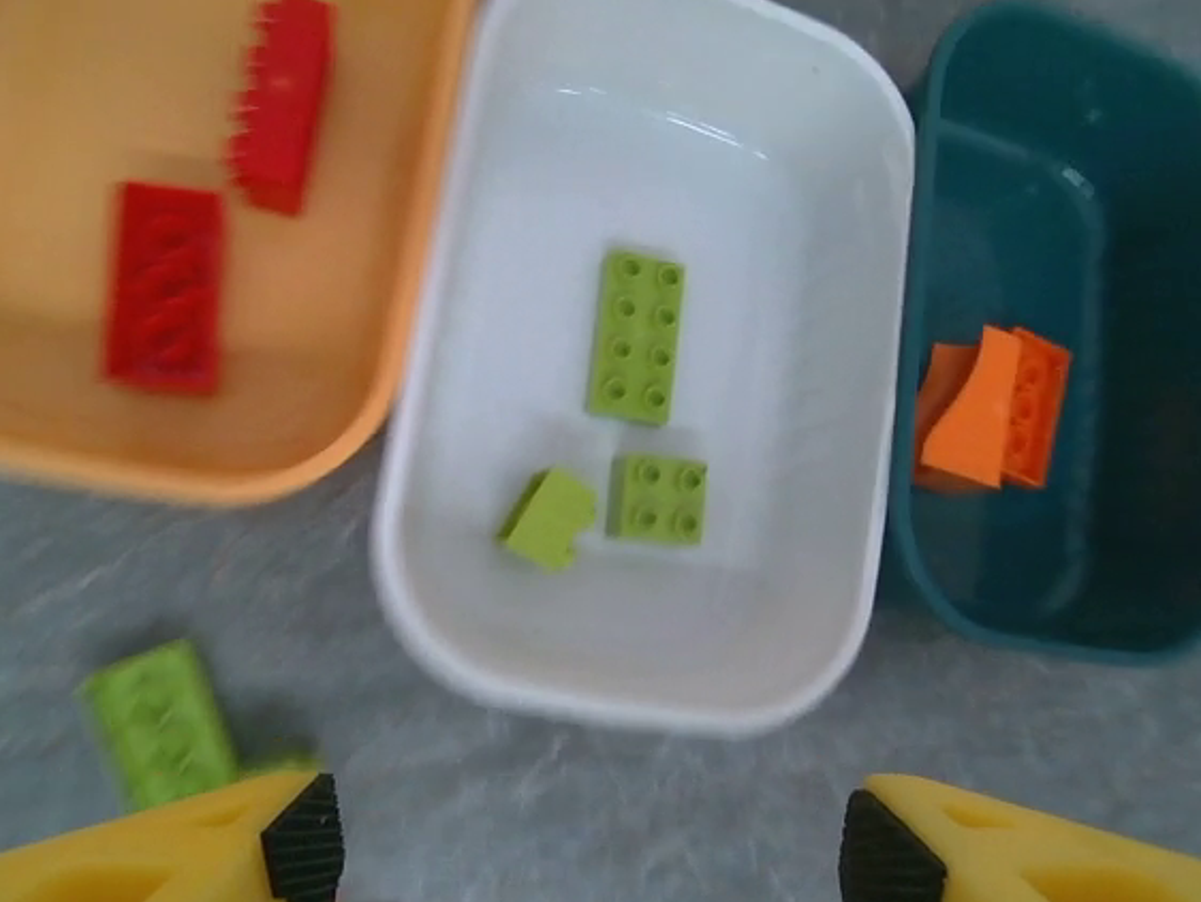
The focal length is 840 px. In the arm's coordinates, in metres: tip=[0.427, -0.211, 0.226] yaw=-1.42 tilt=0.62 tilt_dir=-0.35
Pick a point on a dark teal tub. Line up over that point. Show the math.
Dark teal tub: at (1167, 204)
Going straight down, the gripper lands at: (403, 652)
Gap right in the picture ≈ 0.327 m
Gap up in the picture ≈ 0.186 m
Picture right, in the arm's axes = (cos(yaw), sin(yaw)) = (cos(-1.42), sin(-1.42)) = (0.150, -0.989)
Picture up, in the arm's axes = (-sin(yaw), cos(yaw)) = (0.989, 0.150)
Move = gap right × picture right + gap up × picture up = 0.327 × (0.150, -0.989) + 0.186 × (0.989, 0.150) = (0.233, -0.296) m
Target = tip + move = (0.427, -0.211) + (0.233, -0.296) = (0.660, -0.507) m
Distance to move = √(0.233² + (-0.296)²) = 0.377 m
Lined up already (within 0.02 m)? 0.377 ≥ 0.02, so no
